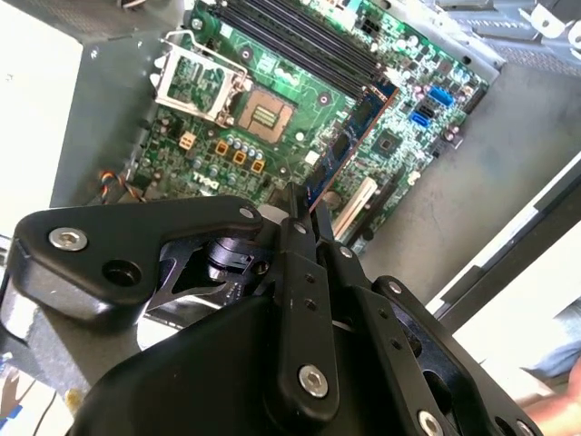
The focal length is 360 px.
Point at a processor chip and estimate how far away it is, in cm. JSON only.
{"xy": [265, 117], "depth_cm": 32.0}
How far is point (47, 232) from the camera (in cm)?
6.9
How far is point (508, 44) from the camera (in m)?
0.243
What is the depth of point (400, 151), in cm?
33.6
